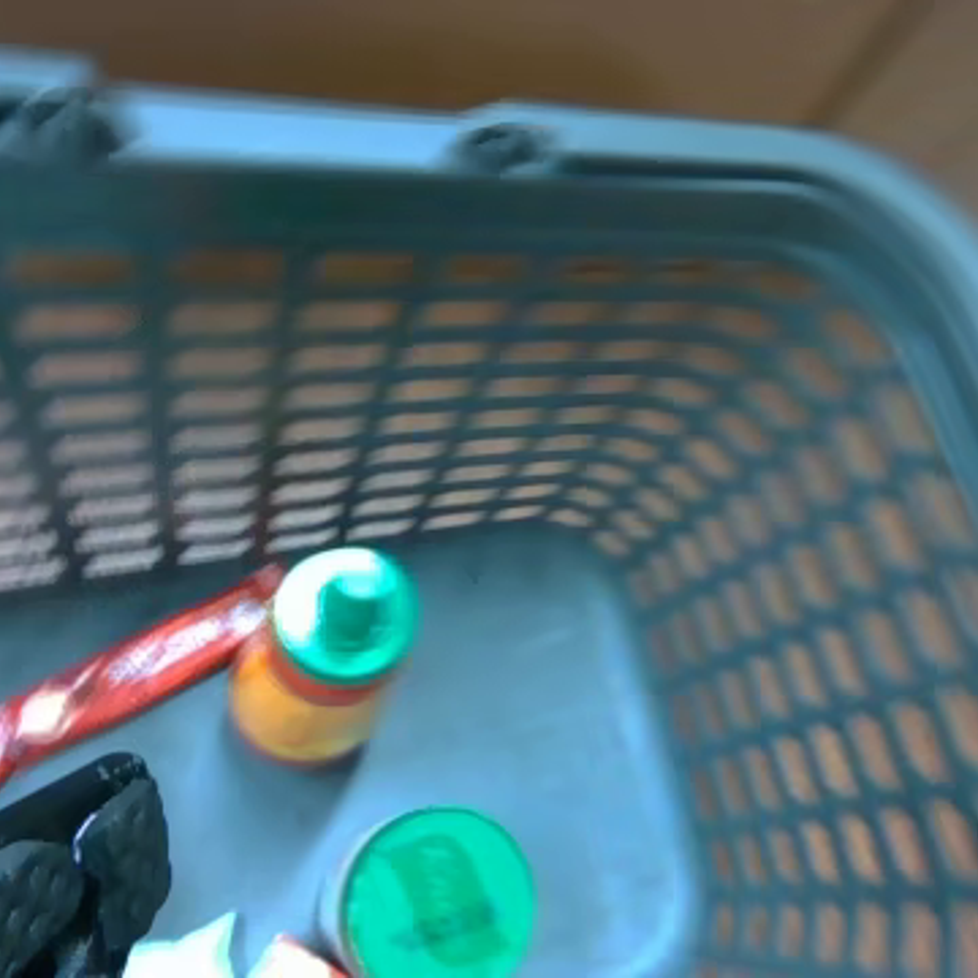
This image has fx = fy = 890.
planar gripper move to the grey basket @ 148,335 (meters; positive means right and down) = (-0.125, -0.002)
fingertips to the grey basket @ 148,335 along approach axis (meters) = 0.172
